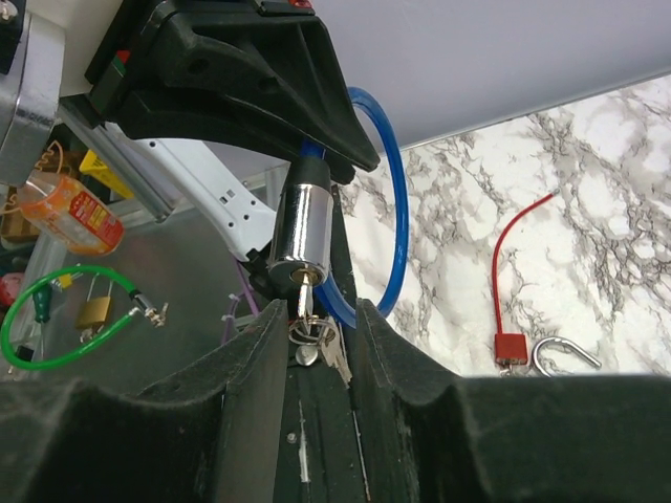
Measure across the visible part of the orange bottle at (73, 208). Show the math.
Actual size: about 9.7 cm
Edge pixels: (53, 236), (87, 190)
Size in pixels = sqrt((87 - 53)^2 + (236 - 190)^2) = 57 px
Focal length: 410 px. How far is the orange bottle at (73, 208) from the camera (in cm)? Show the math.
Distance = focal length * actual size / size in pixels = 410 * 9.7 / 57 = 69.8 cm
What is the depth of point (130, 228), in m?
0.771
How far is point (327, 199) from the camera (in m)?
0.181
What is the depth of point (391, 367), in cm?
8.5
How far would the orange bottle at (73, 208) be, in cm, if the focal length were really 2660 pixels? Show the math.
Distance = focal length * actual size / size in pixels = 2660 * 9.7 / 57 = 452.7 cm
